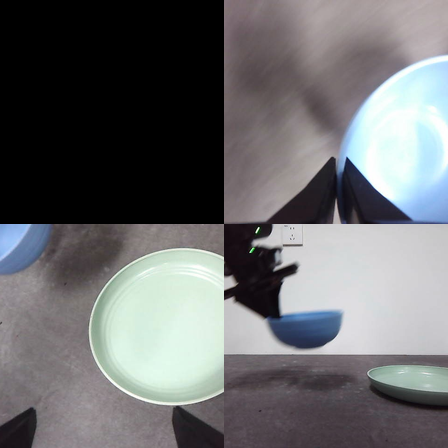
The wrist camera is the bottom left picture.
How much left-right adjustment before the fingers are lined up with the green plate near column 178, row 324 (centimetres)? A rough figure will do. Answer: right: 9 centimetres
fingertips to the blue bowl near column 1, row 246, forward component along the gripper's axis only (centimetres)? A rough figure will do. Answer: 27 centimetres
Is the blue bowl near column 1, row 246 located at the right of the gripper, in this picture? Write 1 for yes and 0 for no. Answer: 0
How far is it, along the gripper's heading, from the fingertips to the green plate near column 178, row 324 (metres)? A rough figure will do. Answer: 0.20 metres
